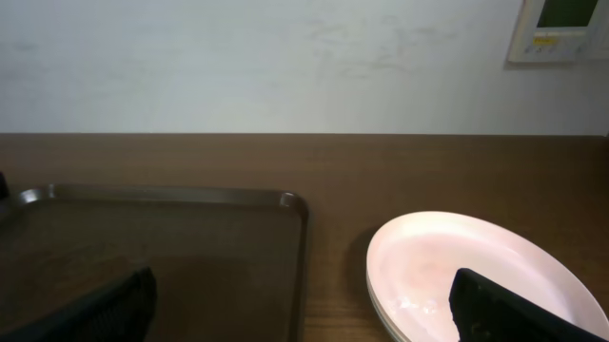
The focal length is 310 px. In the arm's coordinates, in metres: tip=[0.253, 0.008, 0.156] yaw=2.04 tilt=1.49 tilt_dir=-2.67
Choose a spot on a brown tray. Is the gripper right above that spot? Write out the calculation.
Brown tray: at (171, 247)
Where the gripper would land: below the image
Offset right in the image ≈ -0.149 m
Offset up in the image ≈ 0.191 m
Image right, in the arm's axes = (cos(yaw), sin(yaw)) = (cos(2.04), sin(2.04)) = (-0.452, 0.892)
Image up, in the arm's axes = (-sin(yaw), cos(yaw)) = (-0.892, -0.452)
Move = offset right * image right + offset up * image up = -0.149 * (-0.452, 0.892) + 0.191 * (-0.892, -0.452) = (-0.103, -0.219) m
Goal = tip + move = (0.253, 0.008) + (-0.103, -0.219) = (0.150, -0.211) m
Length of the move = sqrt((-0.103)^2 + (-0.219)^2) = 0.242 m
Lined up (within 0.02 m)? 0.242 >= 0.02, so no
